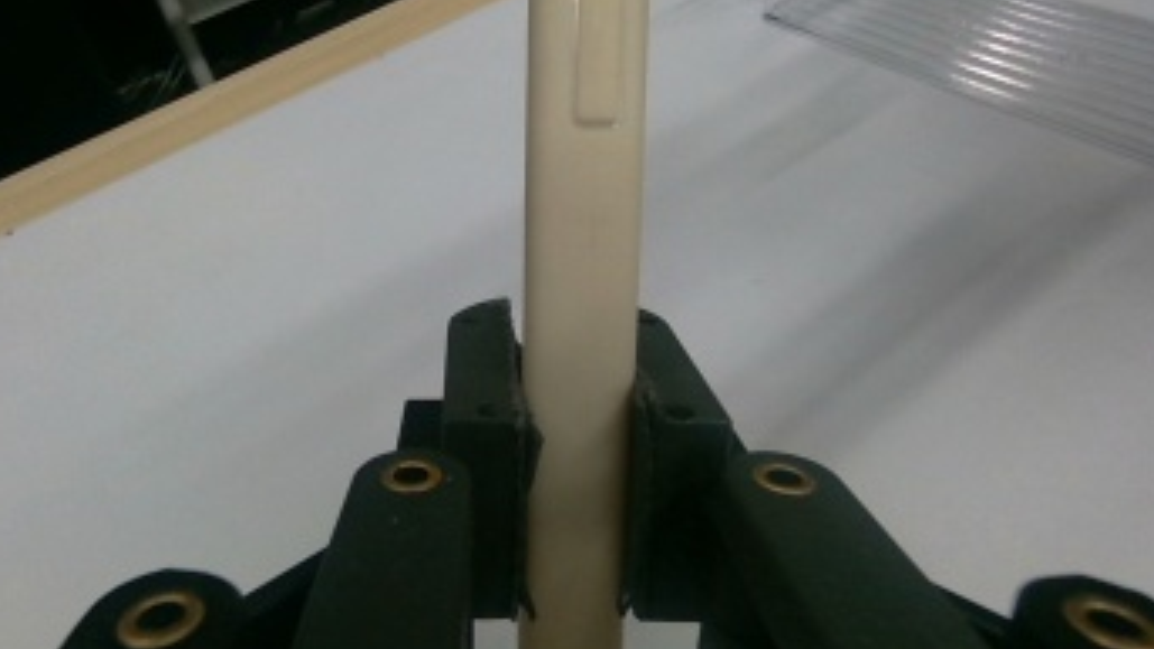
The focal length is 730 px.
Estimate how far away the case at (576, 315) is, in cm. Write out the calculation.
Real size ~ 1.2 cm
Edge pixels: (525, 314), (633, 317)
Size in pixels = sqrt((633 - 525)**2 + (317 - 314)**2) = 108 px
Depth = focal length * real size / size in pixels = 730 * 1.2 / 108 = 8.1 cm
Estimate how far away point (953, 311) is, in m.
0.232
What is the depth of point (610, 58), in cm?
7.6
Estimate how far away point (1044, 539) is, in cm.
18.2
